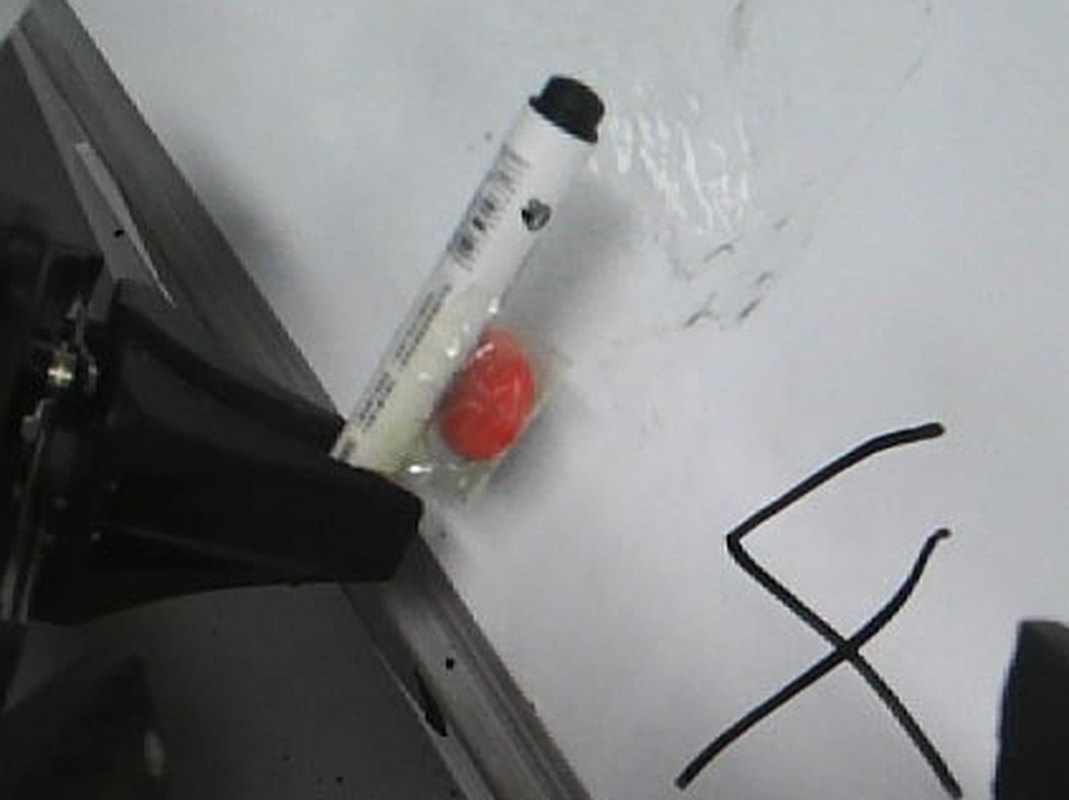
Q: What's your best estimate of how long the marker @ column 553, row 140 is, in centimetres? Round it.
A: approx. 9 centimetres
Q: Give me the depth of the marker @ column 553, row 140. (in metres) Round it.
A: approx. 0.25 metres
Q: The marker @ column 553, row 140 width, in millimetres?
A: approx. 14 millimetres
